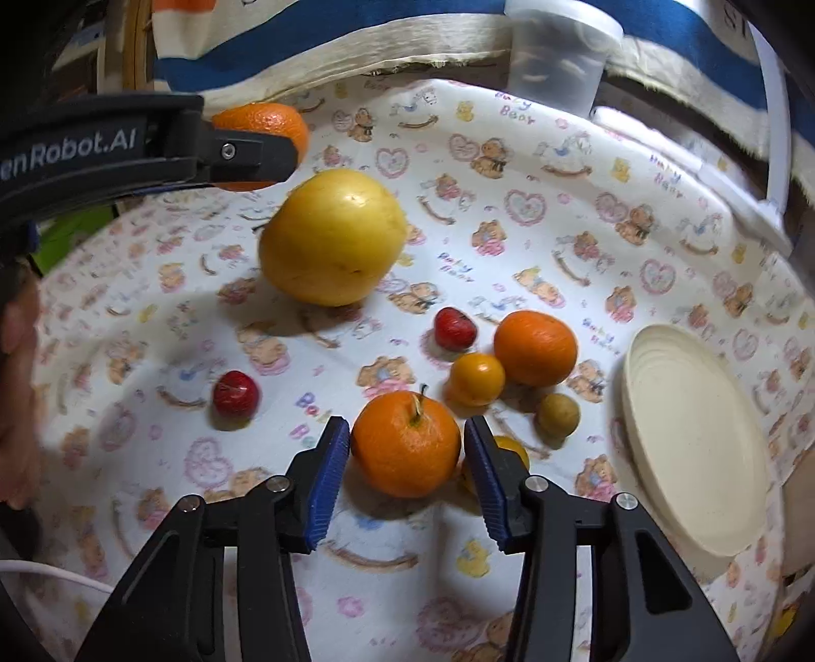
For a person standing where the camera is and facing the same way, which hand, right or left, is nearer to the tangerine at (535, 348)?
Right

In a horizontally mirrored copy of this shot, the stemmed orange at (405, 443) sits on which side of the tangerine at (535, 348), left or right?
Right

